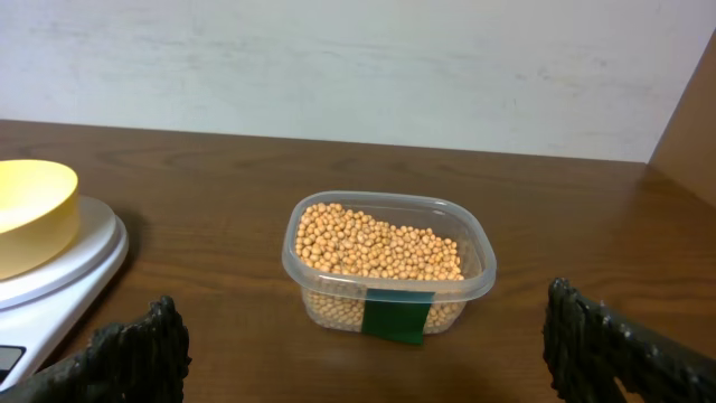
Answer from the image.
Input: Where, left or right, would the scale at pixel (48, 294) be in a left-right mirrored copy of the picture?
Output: Right.
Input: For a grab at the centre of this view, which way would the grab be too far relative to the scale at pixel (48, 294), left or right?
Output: Right.
